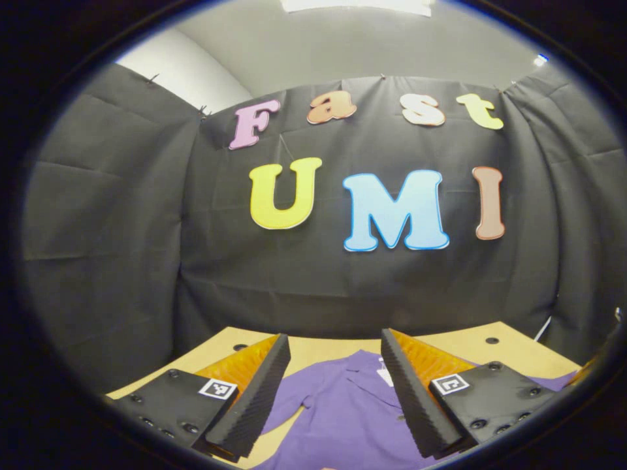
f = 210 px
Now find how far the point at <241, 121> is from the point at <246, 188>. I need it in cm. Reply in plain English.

The point at <246, 188> and the point at <241, 121> are 59.5 cm apart.

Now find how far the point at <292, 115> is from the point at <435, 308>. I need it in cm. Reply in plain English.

The point at <435, 308> and the point at <292, 115> are 128.3 cm apart.

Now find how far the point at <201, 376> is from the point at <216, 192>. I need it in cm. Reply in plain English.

The point at <216, 192> and the point at <201, 376> are 115.3 cm apart.

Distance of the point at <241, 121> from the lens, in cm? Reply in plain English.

The point at <241, 121> sits 111.2 cm from the camera.

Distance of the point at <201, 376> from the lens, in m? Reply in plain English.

Along the camera's viewing axis, the point at <201, 376> is 0.074 m out.

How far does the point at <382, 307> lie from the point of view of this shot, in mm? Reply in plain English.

Along the camera's viewing axis, the point at <382, 307> is 717 mm out.

